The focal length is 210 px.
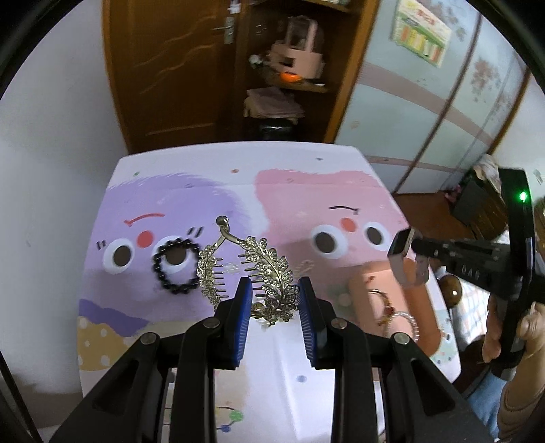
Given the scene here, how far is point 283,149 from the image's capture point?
49.6cm

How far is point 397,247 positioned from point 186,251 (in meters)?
0.293

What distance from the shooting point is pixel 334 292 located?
305 millimetres

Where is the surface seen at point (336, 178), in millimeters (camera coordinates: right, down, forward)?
(151, -123, 460)

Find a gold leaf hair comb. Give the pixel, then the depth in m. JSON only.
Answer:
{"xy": [269, 273], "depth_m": 0.148}

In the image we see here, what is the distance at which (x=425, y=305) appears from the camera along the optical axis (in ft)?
0.881

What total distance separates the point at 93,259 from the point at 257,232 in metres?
0.307

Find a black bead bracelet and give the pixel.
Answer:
(175, 266)

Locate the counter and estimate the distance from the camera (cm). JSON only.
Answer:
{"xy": [290, 164], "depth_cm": 46.4}

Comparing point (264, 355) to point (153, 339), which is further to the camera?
point (264, 355)

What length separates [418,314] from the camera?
280mm

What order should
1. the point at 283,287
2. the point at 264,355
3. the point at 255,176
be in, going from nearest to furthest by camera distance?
the point at 283,287, the point at 264,355, the point at 255,176

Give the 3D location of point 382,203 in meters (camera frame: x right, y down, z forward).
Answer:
(0.259, -0.064, 0.437)

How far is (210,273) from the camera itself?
14.4 centimetres

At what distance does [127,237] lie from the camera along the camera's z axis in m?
0.307

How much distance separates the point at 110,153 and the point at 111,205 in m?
1.101

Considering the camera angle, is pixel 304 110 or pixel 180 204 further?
pixel 304 110

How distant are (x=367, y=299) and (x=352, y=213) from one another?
0.647 ft

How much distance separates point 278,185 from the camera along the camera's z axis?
0.417 metres

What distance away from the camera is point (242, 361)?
0.233 m
